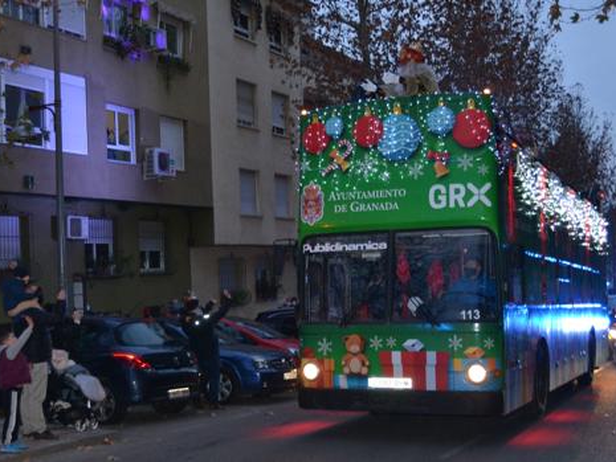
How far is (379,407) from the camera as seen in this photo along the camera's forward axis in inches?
398

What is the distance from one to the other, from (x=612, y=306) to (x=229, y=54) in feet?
53.6

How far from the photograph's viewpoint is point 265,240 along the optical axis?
29.8 metres

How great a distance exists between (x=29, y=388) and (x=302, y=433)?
3.40 m

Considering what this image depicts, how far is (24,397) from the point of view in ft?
36.9

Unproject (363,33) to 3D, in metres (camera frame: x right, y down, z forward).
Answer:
(1.55, -5.53, 26.05)

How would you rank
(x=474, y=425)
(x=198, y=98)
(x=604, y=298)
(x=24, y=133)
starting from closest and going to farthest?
(x=474, y=425)
(x=24, y=133)
(x=604, y=298)
(x=198, y=98)

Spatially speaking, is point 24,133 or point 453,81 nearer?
point 24,133

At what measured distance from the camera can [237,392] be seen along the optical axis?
15.5 metres

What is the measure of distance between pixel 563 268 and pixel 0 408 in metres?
9.01

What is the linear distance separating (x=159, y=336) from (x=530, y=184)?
19.5 feet

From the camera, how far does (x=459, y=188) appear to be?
10.1 meters

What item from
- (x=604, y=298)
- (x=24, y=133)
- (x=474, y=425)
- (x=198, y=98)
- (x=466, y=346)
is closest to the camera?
(x=466, y=346)

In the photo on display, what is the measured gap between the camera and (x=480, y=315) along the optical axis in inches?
387

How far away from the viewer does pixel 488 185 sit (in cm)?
1006

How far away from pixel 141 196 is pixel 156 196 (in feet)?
2.23

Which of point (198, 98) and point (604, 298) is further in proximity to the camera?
point (198, 98)

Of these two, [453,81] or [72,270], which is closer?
[72,270]

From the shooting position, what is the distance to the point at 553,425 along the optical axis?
39.2 feet

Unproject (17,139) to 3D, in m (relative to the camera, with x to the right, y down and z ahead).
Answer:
(-4.15, -1.31, 13.13)

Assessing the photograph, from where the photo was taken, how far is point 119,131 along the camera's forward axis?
23.4 m

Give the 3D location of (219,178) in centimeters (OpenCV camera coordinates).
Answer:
(-259, -155, 2703)

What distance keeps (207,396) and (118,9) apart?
1225 cm
